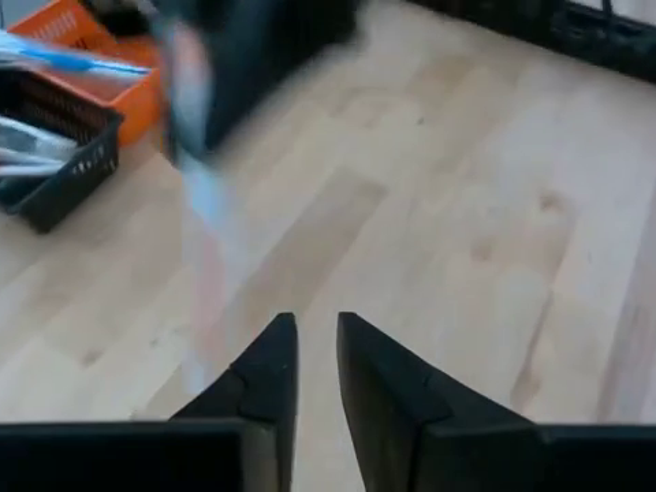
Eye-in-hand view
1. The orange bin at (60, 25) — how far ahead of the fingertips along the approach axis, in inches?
About 14.8in
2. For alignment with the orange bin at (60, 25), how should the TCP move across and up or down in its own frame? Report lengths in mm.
217mm left and 115mm up
